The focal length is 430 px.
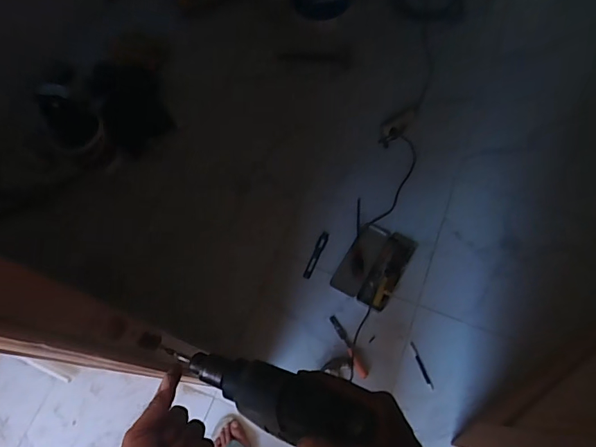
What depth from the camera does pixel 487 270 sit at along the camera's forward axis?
1.449m

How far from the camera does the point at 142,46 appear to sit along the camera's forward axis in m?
1.844

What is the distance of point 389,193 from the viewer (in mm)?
1580

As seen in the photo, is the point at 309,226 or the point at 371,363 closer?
the point at 371,363

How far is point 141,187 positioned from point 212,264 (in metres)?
0.401

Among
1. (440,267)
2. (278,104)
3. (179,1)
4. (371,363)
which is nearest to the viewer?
(371,363)

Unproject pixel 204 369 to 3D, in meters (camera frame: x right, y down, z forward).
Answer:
(-0.104, 0.162, 0.469)

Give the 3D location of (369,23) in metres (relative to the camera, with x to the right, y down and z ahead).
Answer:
(0.324, -0.905, 1.927)

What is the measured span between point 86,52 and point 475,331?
1891mm

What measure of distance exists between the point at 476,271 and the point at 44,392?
147.0cm

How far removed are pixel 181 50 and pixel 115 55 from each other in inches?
11.16

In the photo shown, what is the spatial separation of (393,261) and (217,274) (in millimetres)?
612

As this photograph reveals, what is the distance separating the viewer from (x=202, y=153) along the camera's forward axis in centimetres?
159.4

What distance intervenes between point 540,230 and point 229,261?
1.039 m

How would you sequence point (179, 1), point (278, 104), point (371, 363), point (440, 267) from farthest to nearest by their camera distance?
1. point (179, 1)
2. point (278, 104)
3. point (440, 267)
4. point (371, 363)

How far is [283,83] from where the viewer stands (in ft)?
5.537

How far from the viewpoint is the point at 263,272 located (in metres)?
1.482

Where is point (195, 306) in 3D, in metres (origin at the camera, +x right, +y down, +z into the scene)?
(-0.352, 0.285, 1.461)

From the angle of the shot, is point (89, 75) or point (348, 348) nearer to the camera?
point (348, 348)

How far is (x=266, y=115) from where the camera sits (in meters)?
1.608

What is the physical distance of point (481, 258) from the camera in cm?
147.1

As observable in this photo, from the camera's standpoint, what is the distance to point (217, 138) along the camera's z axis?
1601 millimetres

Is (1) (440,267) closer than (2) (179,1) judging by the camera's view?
Yes
